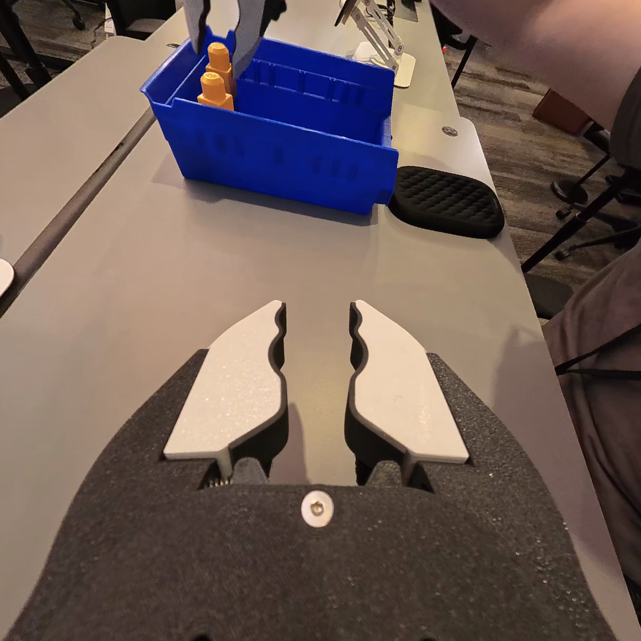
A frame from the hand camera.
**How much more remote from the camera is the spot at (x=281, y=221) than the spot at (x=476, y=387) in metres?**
by 0.072 metres

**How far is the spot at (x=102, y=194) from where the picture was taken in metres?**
Somewhere near 0.336 metres.

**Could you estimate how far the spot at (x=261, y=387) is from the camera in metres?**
Approximately 0.079 metres.

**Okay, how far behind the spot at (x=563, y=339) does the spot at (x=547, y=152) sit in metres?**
About 1.712 metres.

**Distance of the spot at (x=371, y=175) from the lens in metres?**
The spot at (x=371, y=175) sits about 0.328 metres away.

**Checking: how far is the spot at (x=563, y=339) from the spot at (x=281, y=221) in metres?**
They're about 0.436 metres apart.

